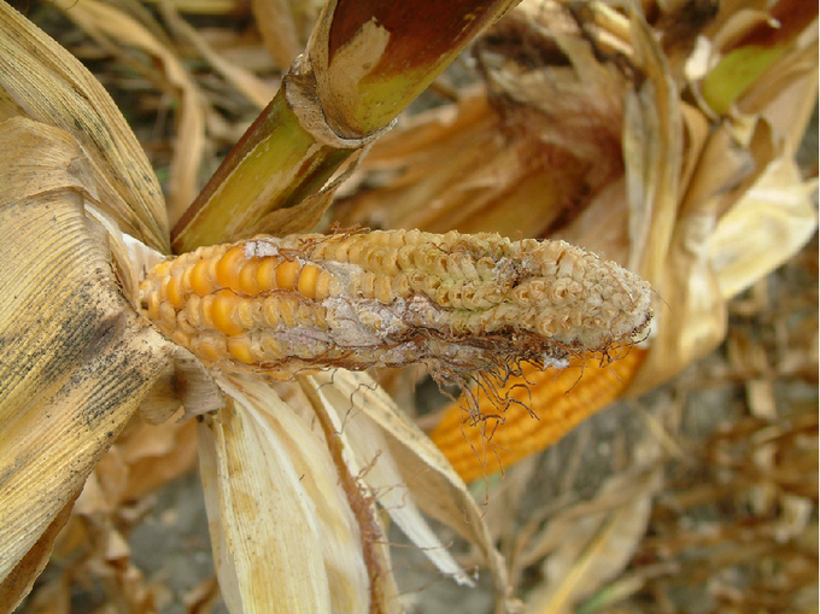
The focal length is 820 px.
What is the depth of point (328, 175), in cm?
26.0
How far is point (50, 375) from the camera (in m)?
0.219
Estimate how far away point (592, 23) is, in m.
0.366
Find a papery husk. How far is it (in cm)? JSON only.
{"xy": [375, 463], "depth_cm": 29.0}
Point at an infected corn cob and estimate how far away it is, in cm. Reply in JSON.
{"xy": [394, 303], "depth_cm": 21.9}
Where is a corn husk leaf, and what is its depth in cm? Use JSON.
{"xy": [409, 472], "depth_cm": 30.3}
